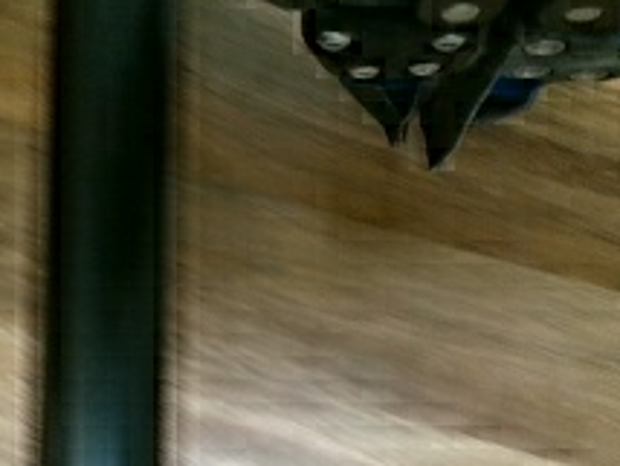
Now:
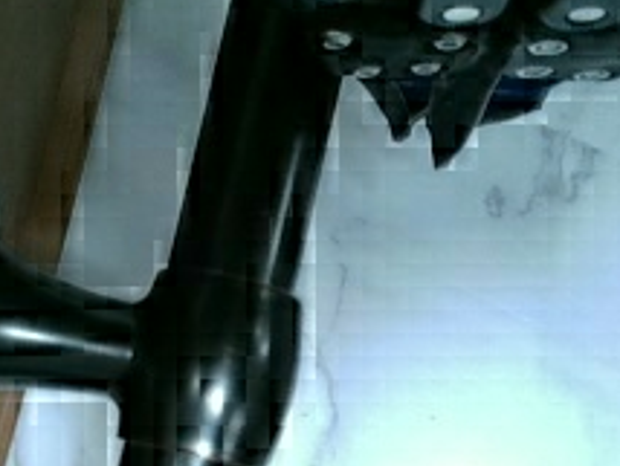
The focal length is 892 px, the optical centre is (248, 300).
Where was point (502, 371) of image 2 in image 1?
out of view
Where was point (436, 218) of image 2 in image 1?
out of view
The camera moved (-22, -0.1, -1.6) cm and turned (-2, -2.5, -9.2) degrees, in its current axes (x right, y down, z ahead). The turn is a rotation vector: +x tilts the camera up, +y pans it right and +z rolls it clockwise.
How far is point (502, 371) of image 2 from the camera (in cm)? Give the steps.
Same point in image 1: out of view, so can't triangulate
Estimated depth ≈ 21.8 cm
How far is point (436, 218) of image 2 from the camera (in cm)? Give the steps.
Same point in image 1: out of view, so can't triangulate
Estimated depth ≈ 22.3 cm
